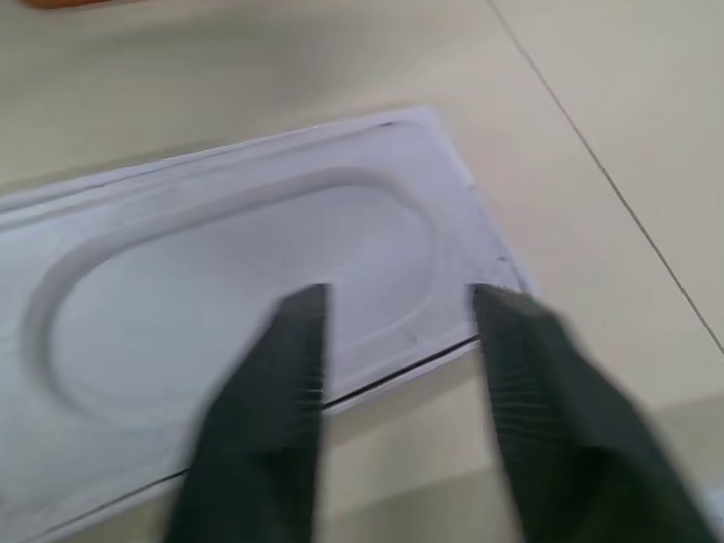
Q: Tell me the depth offset from the surface at (58, 360) to the surface at (423, 276).
(A) 124 millimeters
(B) 38 millimeters
(C) 69 millimeters
A: B
Q: Tell me the depth offset from the surface at (511, 297) to the surface at (637, 235).
(A) 131 millimeters
(B) 184 millimeters
A: A
Q: Tell me the depth offset from the surface at (11, 524) to the surface at (167, 197).
(A) 14 millimeters
(B) 88 millimeters
(C) 26 millimeters
(D) 48 millimeters
A: D
Q: Give me the direct distance from the surface at (167, 197) to the surface at (552, 343).
(A) 26 millimeters
(B) 55 millimeters
(C) 12 millimeters
(D) 119 millimeters
A: D
Q: What distance separates the surface at (552, 343) from the camera?
(A) 134 millimeters
(B) 72 millimeters
A: B
Q: Give me the direct distance from the surface at (423, 276) to the surface at (58, 360).
(A) 103 millimeters
(B) 70 millimeters
A: A
